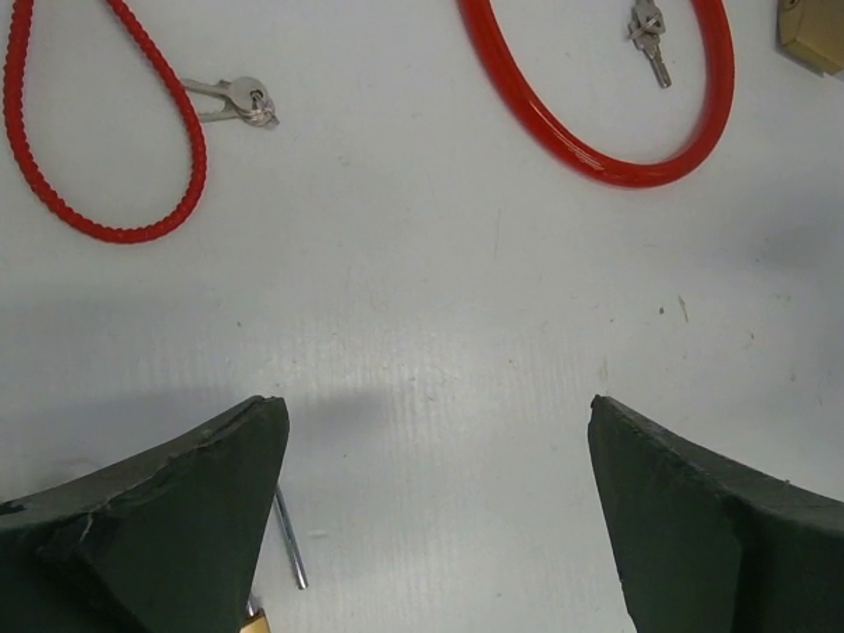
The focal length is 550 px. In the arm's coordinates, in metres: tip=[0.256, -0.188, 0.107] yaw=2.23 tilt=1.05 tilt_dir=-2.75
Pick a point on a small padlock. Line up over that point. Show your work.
Small padlock: pixel (815, 27)
Going straight down, the gripper lands at: (347, 407)
Gap right in the picture ≈ 0.289 m
Gap up in the picture ≈ 0.241 m
Picture right, in the arm's axes = (cos(yaw), sin(yaw)) = (cos(2.23), sin(2.23)) = (-0.612, 0.790)
Picture up, in the arm's axes = (-sin(yaw), cos(yaw)) = (-0.790, -0.612)
Move = gap right * picture right + gap up * picture up = 0.289 * (-0.612, 0.790) + 0.241 * (-0.790, -0.612) = (-0.367, 0.081) m
Goal = tip + move = (0.256, -0.188) + (-0.367, 0.081) = (-0.111, -0.107) m
Distance to move = sqrt((-0.367)^2 + 0.081^2) = 0.376 m
Already lined up (within 0.02 m)? 0.376 >= 0.02, so no
